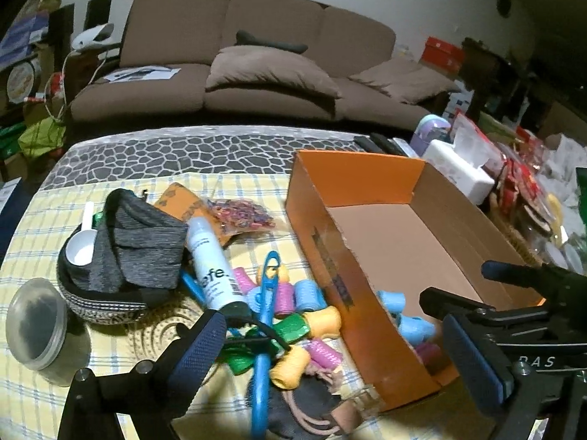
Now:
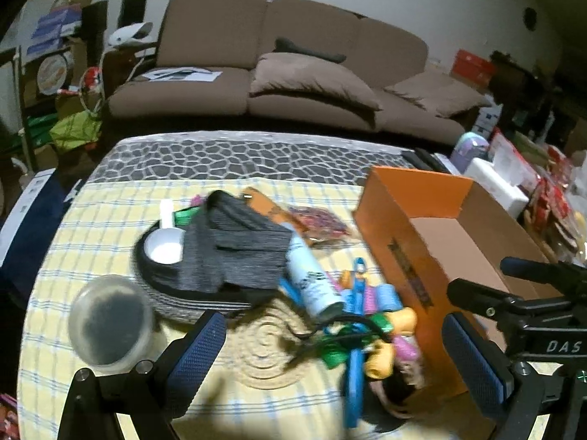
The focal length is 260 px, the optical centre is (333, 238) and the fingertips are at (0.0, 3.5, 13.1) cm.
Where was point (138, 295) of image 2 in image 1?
[56, 297]
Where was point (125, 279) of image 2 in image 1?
[47, 282]
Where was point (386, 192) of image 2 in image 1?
[307, 177]
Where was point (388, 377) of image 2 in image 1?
[297, 388]
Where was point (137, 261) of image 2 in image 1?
[59, 264]
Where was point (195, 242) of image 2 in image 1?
[102, 243]
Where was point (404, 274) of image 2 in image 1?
[327, 267]
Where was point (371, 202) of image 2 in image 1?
[296, 190]
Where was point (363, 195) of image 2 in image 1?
[290, 183]
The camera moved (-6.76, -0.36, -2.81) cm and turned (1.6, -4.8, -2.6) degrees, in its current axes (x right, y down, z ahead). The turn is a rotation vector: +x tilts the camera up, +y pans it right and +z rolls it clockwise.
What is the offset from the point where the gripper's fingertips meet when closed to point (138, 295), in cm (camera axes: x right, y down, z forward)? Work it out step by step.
Same point in image 1: (56, 297)
Lens distortion: too large to triangulate
Estimated depth ≈ 15.8 cm
Right of the camera ≈ -15.3 cm
Down from the camera ≈ 4.5 cm
From the fingertips = (right, down, depth) − fingertips = (-15.3, 4.5, 15.8) − (0.0, 3.5, 13.1) = (-15.3, 1.0, 2.7) cm
Between the fingers? no
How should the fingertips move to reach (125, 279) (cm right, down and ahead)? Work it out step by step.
Same point in image 1: (47, 282)
Lens distortion: too large to triangulate
Estimated depth ≈ 16.1 cm
Right of the camera ≈ -17.1 cm
Down from the camera ≈ 3.4 cm
From the fingertips = (right, down, depth) − fingertips = (-17.1, 3.4, 16.1) − (0.0, 3.5, 13.1) = (-17.1, -0.1, 3.0) cm
Between the fingers? no
